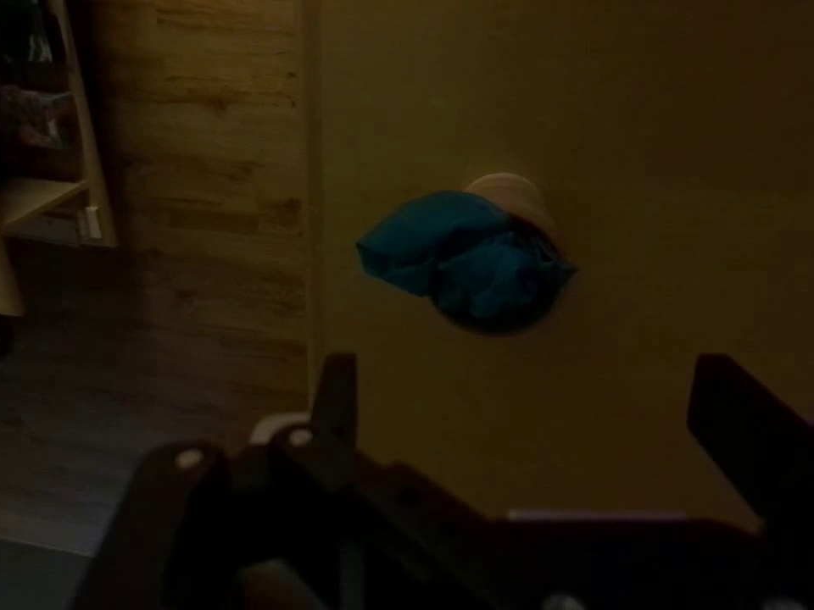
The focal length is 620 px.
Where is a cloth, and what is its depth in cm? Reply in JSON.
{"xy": [468, 259], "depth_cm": 41.7}
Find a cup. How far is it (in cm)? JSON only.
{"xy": [506, 190], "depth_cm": 49.0}
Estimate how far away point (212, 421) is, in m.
1.814
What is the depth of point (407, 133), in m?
0.536
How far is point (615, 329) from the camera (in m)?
0.598
